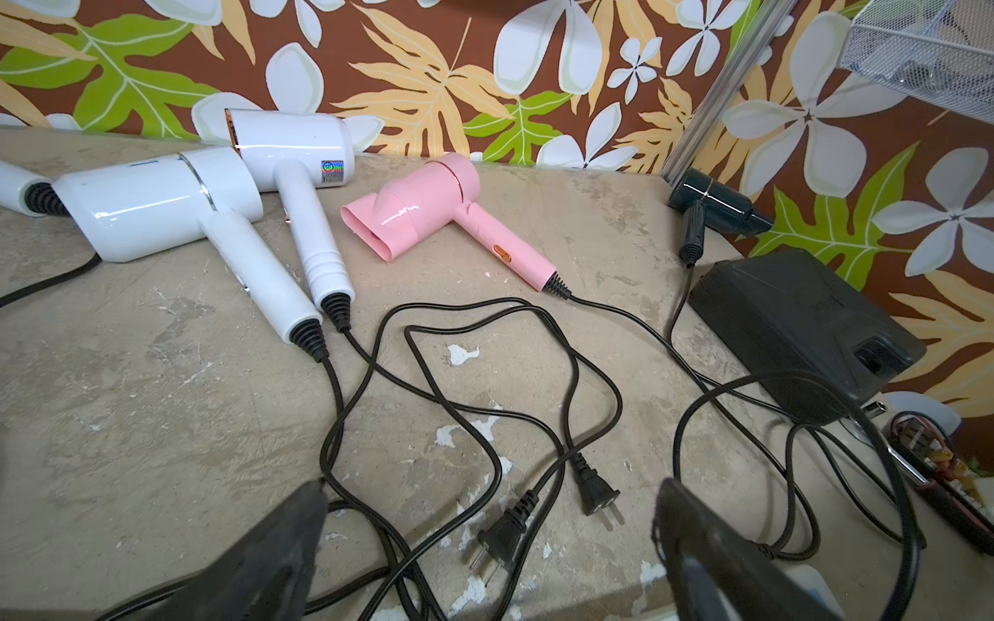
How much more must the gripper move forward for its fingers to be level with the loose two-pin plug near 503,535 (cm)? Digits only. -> 7.5
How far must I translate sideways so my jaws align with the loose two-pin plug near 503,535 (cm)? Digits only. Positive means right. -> 0.7
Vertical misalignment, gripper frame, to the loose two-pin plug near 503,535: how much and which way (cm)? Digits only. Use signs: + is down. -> 13.7
